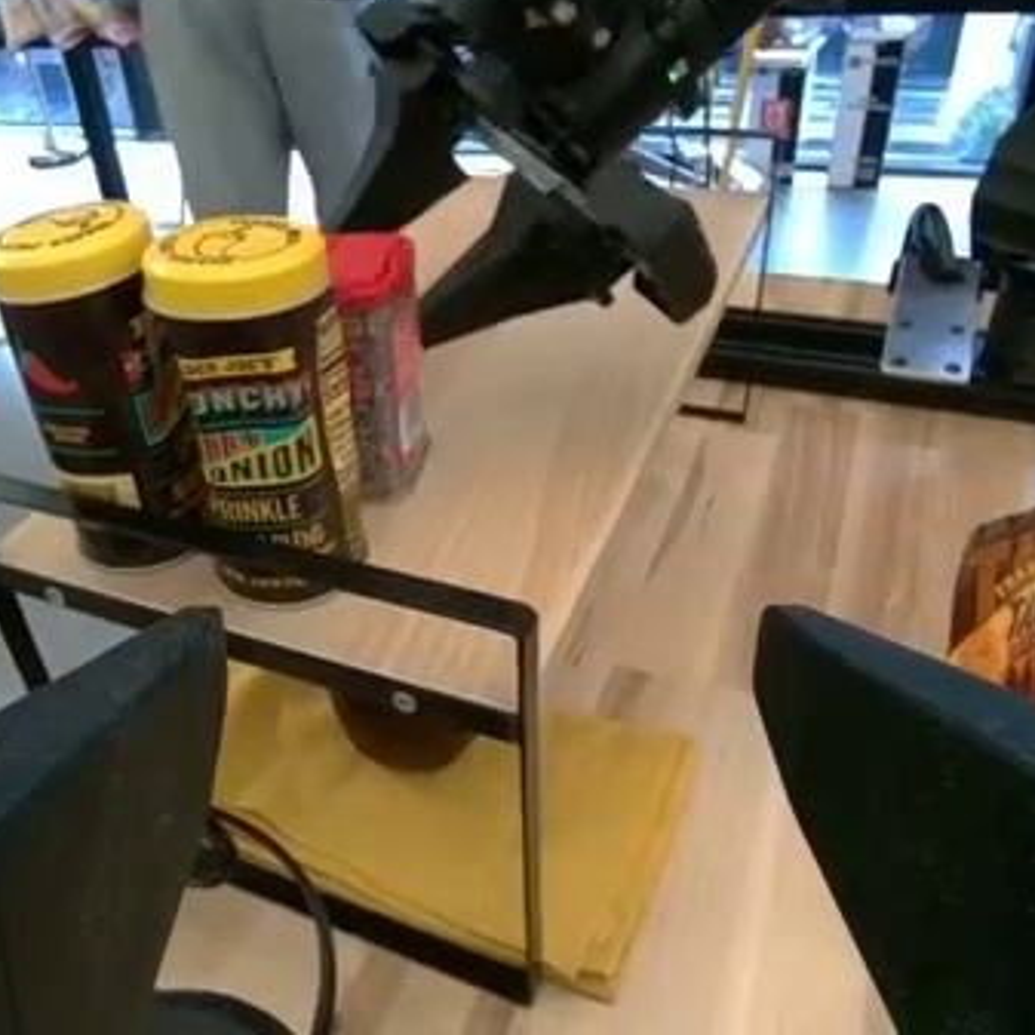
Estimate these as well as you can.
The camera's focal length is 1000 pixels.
How wide do my fingers need to spread to hold the yellow-lidded spice jar located at [234, 271]? approx. 4.4 cm
Calculate the distance from the yellow-lidded spice jar located at [234, 271] to the yellow cloth located at [397, 836]. approx. 24.9 cm
Which of the two, the yellow lid located at [62, 253] or the yellow cloth located at [397, 836], is further from the camera? the yellow cloth
i need the depth for the yellow-lidded spice jar located at [234, 271] approx. 24.8 cm
How long is the yellow-lidded spice jar located at [234, 271] physically? approx. 9.4 cm
